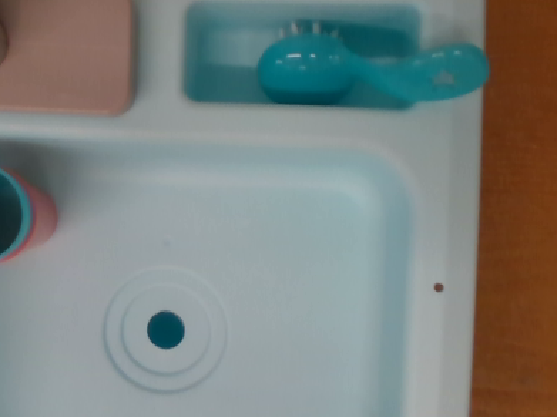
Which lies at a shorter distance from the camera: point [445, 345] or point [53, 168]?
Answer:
point [445, 345]
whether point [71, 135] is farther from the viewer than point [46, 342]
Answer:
no
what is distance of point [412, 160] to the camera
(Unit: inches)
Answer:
14 inches
